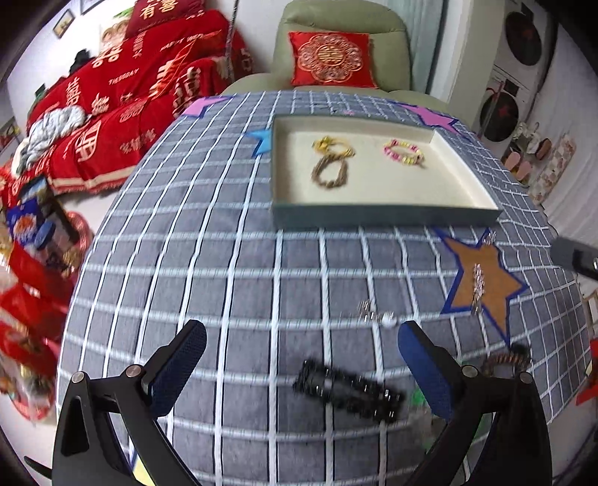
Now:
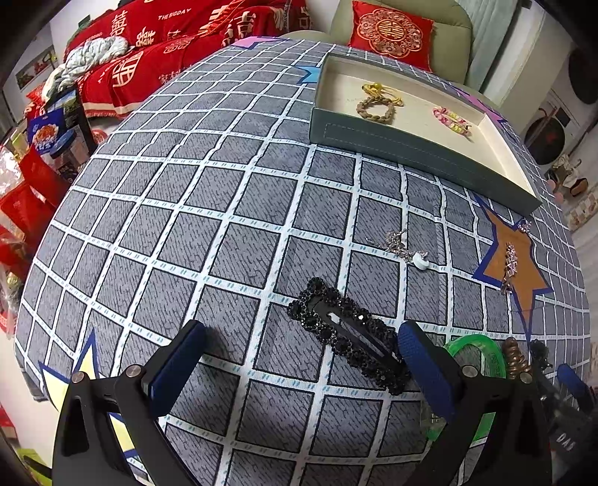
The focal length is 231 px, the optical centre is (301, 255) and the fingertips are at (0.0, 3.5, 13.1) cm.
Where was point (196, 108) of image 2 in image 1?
[167, 206]
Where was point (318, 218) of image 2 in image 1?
[298, 306]
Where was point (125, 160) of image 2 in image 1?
[117, 273]
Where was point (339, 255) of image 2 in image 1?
[321, 335]
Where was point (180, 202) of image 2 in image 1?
[181, 312]
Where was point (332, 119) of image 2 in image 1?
[290, 210]
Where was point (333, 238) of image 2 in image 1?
[313, 321]
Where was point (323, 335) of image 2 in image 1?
[323, 397]
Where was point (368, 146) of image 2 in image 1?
[328, 222]
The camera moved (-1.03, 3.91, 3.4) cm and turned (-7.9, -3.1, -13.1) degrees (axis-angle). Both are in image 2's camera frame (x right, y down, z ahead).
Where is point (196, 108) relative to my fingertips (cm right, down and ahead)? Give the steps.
Same point in image 1: (167, 206)
Lens distortion: too large to triangulate
Depth by eye ≈ 19.7 cm
Right of the camera ≈ -11.6 cm
Down from the camera ≈ -16.2 cm
From the fingertips = (right, down, depth) - fingertips = (-11.6, -16.2, 19.7) - (0.0, 3.5, 13.1) = (-11.6, -19.7, 6.6) cm
Would closing now pinch that exact spot? no
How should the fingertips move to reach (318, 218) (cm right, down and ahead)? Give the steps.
Same point in image 1: (298, 306)
Lens distortion: small
Without the rotation = (298, 306) rotated by (7.9, 3.1, 13.1) degrees = (303, 273)
Parallax in y = 273 - 218 = 55 px
Pixels from centre = 273 - 255 = 18 px
Depth = (focal length · move down - pixels from centre · move ahead) / parallax = (231 · 3.91 - 18 · 3.4) / 55 = (903.21 - 61.2) / 55 = 842.01 / 55 = 15.3 cm
Right of the camera = (x - centre x) · depth / focal length = (318 - 301) · 15.3 / 231 = 1.1 cm
Down from the camera = (y - centre y) · depth / focal length = (218 - 255) · 15.3 / 231 = -2.5 cm
From the fingertips = (right, down, depth) - fingertips = (1.1, -2.5, 15.3) - (0.0, 3.5, 13.1) = (1.1, -6.0, 2.2) cm
Would closing now pinch that exact spot? no
